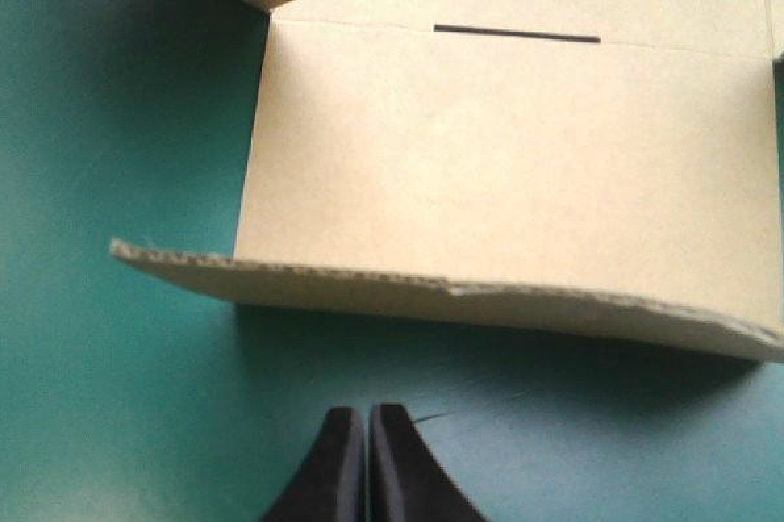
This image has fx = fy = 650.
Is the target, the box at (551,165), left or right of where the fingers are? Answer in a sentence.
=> The box at (551,165) is positioned to the gripper's right.
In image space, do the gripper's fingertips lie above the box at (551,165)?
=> No.
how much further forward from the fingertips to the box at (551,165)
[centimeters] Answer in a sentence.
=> For the fingertips to be even with the box at (551,165), the arm must advance 12.0 centimeters.
